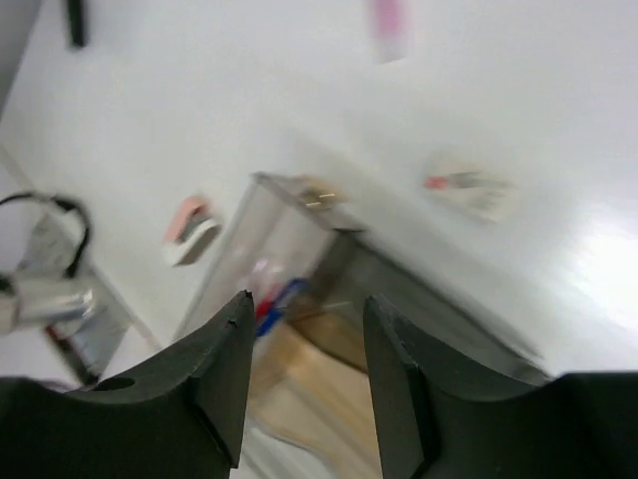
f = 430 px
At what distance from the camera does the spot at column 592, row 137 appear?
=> about 0.280m
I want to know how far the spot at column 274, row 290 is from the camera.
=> about 0.390m
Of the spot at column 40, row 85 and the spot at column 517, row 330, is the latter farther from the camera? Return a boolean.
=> false
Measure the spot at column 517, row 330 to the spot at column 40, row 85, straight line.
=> about 0.618m
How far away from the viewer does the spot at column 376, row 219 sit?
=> about 0.349m
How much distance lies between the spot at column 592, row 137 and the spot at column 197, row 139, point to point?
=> about 0.339m
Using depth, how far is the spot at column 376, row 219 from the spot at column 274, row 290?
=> about 0.114m
